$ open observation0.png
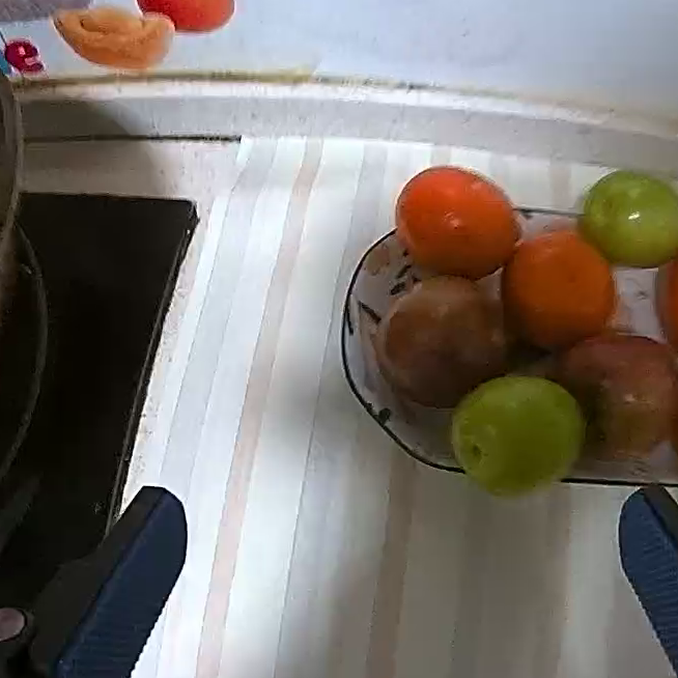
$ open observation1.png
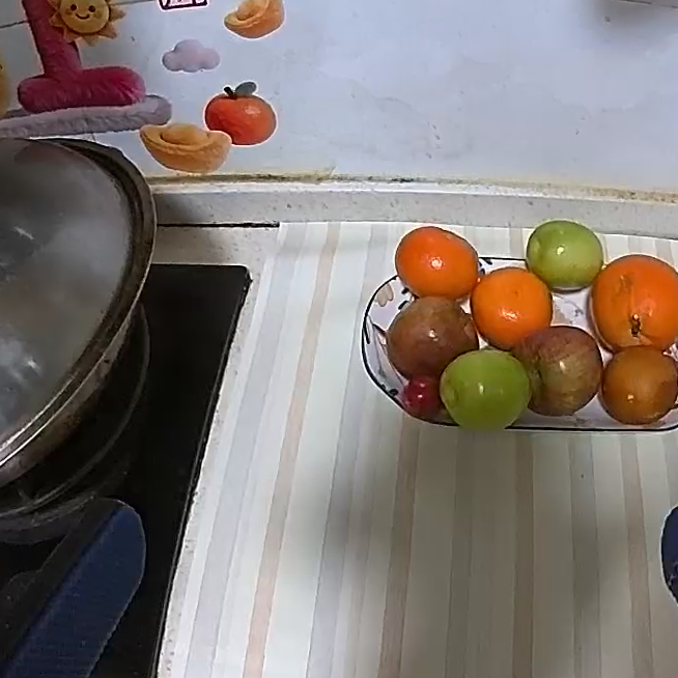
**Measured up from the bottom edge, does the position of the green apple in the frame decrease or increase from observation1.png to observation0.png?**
decrease

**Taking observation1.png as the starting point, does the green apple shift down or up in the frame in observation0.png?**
down

